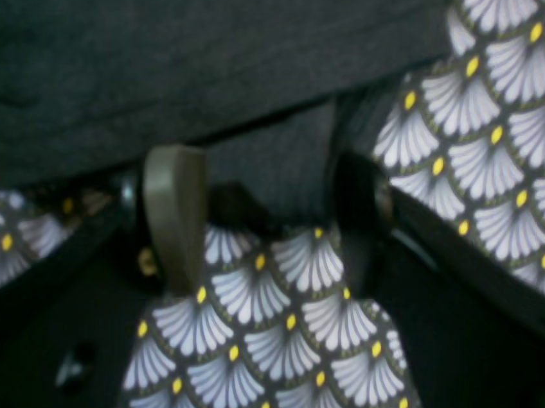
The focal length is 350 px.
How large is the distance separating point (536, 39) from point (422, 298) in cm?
12.8

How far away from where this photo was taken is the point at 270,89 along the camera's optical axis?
0.421 feet

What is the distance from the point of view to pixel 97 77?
0.127 meters

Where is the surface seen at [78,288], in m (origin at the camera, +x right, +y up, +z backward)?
(-0.036, -0.016, -0.065)

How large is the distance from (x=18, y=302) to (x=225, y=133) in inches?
3.46

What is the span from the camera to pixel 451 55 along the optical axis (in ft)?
0.448

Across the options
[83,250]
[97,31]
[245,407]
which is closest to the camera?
[83,250]

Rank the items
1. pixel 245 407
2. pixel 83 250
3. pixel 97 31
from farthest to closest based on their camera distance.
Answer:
1. pixel 245 407
2. pixel 97 31
3. pixel 83 250

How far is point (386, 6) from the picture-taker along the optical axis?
0.429 feet

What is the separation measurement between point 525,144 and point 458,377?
116 millimetres

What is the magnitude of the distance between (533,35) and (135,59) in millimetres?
153

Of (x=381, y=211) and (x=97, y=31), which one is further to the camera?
(x=97, y=31)

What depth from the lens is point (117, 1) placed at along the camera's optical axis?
0.410 ft

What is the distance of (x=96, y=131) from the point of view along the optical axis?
0.127 m

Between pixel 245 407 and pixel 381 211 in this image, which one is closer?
pixel 381 211

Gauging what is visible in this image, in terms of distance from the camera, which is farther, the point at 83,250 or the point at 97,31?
the point at 97,31

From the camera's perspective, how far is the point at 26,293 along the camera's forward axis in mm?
60

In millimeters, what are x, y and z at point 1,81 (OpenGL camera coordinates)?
(-99, 45, -126)

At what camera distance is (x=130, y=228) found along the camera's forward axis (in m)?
0.082

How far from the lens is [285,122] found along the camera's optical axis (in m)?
0.132

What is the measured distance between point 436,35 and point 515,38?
34 mm

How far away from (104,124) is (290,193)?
72 mm

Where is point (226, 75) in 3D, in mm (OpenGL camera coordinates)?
(-17, 47, -128)
